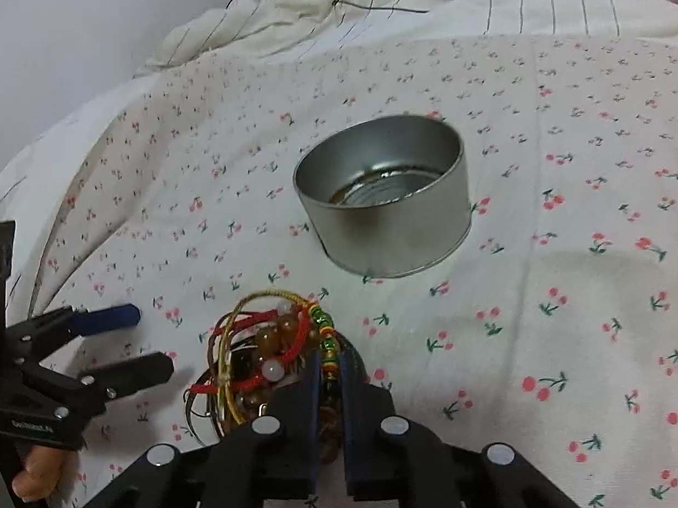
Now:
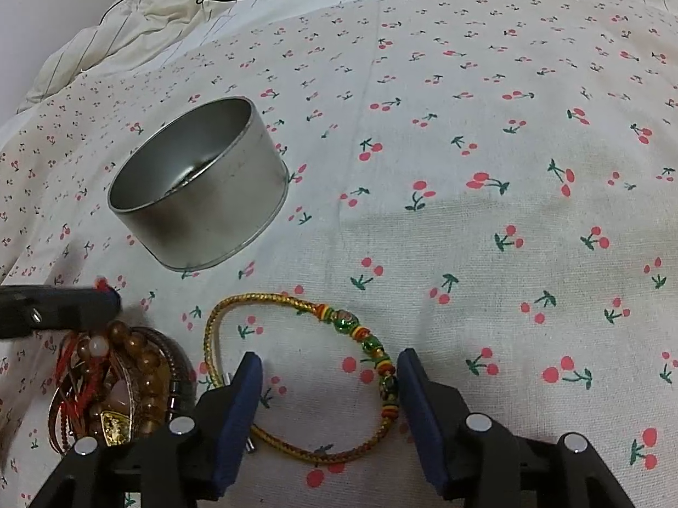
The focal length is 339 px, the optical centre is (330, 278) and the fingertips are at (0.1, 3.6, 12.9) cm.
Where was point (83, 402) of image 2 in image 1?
[239, 388]
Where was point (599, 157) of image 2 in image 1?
out of view
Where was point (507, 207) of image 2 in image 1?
[662, 275]
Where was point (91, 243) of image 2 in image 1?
[237, 223]
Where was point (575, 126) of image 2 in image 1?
out of view
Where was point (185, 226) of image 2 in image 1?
[382, 236]
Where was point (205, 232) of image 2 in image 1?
[403, 244]
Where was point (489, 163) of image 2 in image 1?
[649, 232]
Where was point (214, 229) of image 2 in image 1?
[411, 243]
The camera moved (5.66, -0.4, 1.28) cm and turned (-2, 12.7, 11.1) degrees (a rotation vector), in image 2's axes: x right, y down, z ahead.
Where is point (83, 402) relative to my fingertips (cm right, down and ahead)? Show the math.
In image 1: (239, 388)
Lens distortion: too large to triangulate
Depth ≈ 12.5 cm
Right of the camera ≈ -12.1 cm
Down from the camera ≈ 6.1 cm
From the fingertips = (right, down, depth) − fingertips = (-12.1, 6.1, 12.5) − (0.1, 3.6, 12.9) = (-12.2, 2.5, -0.4) cm
Between the fingers? no
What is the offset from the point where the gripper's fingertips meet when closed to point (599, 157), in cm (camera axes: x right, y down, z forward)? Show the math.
In image 1: out of view, so can't triangulate
Depth ≈ 11.0 cm
Right of the camera ≈ 12.3 cm
Down from the camera ≈ -5.5 cm
From the fingertips = (right, down, depth) − fingertips = (12.3, -5.5, 11.0) − (0.1, 3.6, 12.9) = (12.2, -9.1, -1.9) cm
Between the fingers? no
